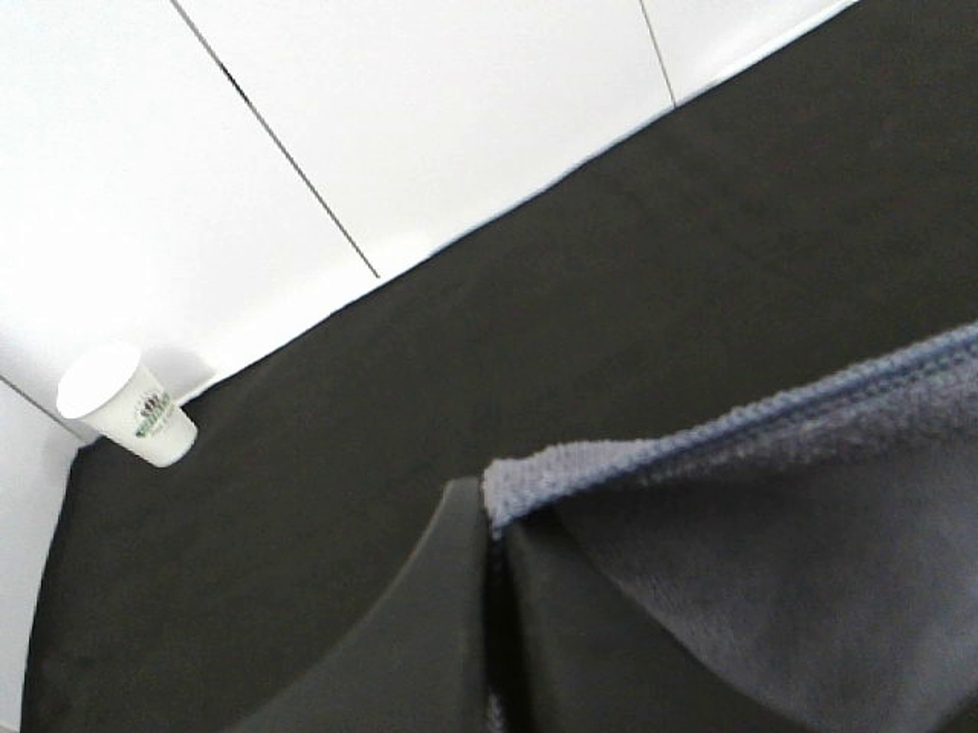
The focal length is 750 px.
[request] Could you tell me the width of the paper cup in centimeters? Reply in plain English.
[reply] A grasp on the paper cup requires a jaw opening of about 8.2cm.
